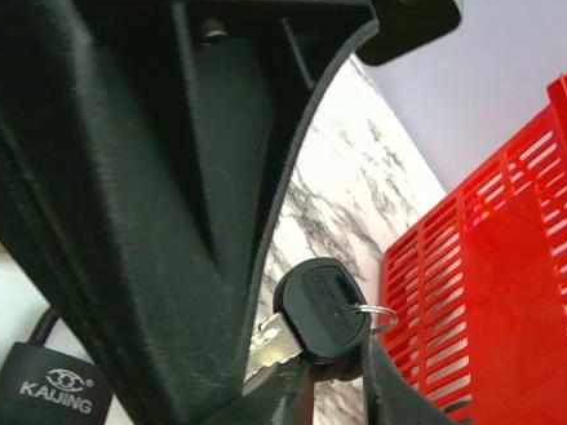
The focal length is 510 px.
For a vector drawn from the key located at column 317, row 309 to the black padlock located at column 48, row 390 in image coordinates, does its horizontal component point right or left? Left.
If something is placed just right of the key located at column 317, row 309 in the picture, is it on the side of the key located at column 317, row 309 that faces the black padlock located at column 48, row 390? No.
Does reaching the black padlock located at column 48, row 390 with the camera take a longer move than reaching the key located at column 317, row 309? Yes.
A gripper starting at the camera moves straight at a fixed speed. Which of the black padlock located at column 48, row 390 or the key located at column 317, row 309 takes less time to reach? The key.
